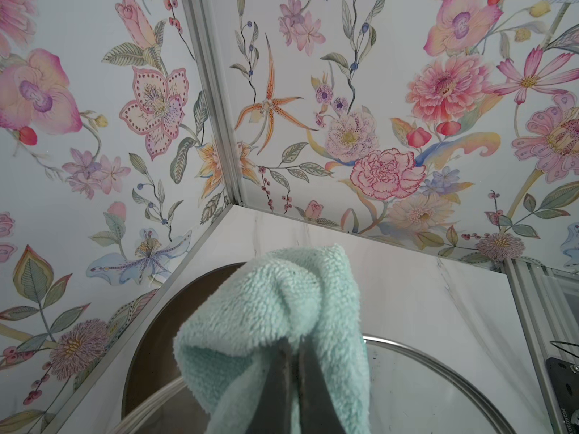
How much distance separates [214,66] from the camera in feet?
1.76

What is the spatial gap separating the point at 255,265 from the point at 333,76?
481 millimetres

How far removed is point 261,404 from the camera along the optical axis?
2.55 inches

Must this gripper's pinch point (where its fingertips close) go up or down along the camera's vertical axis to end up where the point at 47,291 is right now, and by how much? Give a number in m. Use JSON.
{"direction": "down", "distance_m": 0.058}

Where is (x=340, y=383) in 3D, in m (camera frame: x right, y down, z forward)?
(0.018, 0.053, 0.084)

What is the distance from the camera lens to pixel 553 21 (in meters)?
0.33

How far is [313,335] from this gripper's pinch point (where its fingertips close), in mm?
13

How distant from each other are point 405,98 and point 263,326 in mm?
497

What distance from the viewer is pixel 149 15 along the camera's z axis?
41.7 centimetres

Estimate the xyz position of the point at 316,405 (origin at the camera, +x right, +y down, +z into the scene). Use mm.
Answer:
(7, 46, 64)

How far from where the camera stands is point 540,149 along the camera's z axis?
1.385 feet

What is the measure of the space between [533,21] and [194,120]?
0.62 m

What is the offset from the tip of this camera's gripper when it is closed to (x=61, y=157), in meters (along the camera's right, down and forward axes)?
(-0.330, -0.129, 0.260)

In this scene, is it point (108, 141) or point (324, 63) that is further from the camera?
point (324, 63)

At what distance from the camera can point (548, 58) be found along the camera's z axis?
35.0 centimetres

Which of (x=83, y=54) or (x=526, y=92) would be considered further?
(x=526, y=92)

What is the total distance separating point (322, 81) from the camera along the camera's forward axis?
48.8 centimetres

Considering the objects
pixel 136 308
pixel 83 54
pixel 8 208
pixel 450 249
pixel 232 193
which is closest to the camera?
pixel 8 208

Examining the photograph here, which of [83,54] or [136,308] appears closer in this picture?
[83,54]

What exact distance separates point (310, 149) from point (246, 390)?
55.6 centimetres

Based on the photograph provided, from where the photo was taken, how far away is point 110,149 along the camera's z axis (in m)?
0.42

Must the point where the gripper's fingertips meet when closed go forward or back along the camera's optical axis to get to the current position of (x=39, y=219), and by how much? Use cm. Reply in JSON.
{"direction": "forward", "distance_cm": 25.5}

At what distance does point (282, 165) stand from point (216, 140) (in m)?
0.18

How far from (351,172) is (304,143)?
0.13 m

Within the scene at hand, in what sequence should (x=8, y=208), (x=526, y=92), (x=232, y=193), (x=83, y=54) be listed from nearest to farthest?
(x=8, y=208), (x=83, y=54), (x=526, y=92), (x=232, y=193)

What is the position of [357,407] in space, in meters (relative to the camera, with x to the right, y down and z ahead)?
(0.023, 0.060, 0.083)

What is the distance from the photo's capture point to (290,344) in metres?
0.09
